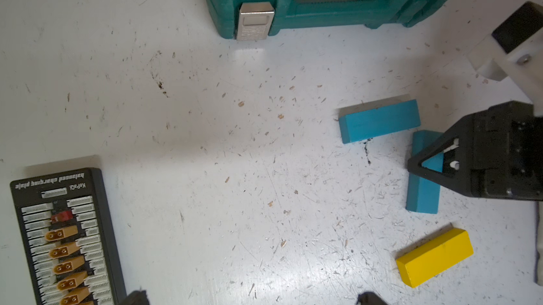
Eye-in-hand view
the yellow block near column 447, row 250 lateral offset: 23 cm to the right
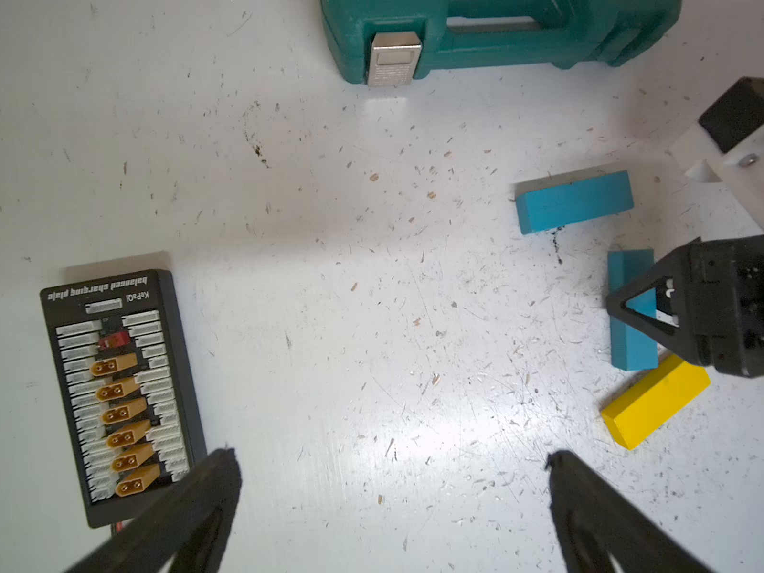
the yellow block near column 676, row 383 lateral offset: 24 cm to the right
